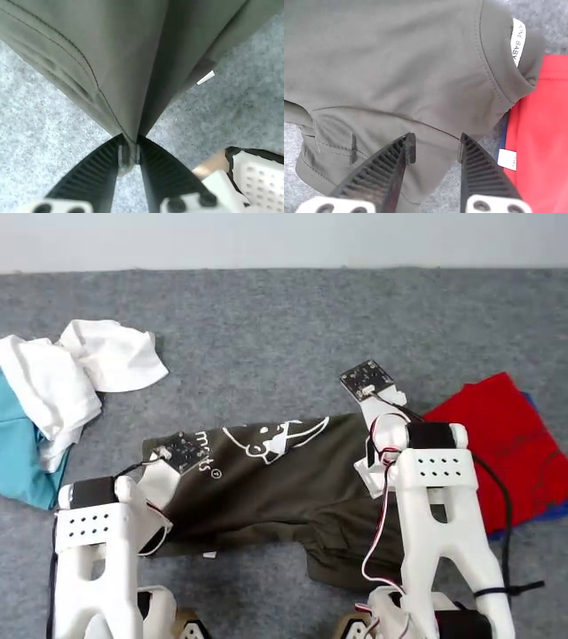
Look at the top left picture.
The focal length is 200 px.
i need the depth for the spot at <18, 170>
In cm, please.
18.0 centimeters
the depth at the spot at <270, 164>, in cm?
16.7 centimeters
Am I right that the spot at <183, 197> is closer to the camera than the spot at <74, 148>, or not? (yes/no)
yes
Which sits further from the lens, the spot at <35, 99> or the spot at <102, 66>?
the spot at <35, 99>
please estimate depth for the spot at <14, 109>
In cm, please.
15.6 centimeters
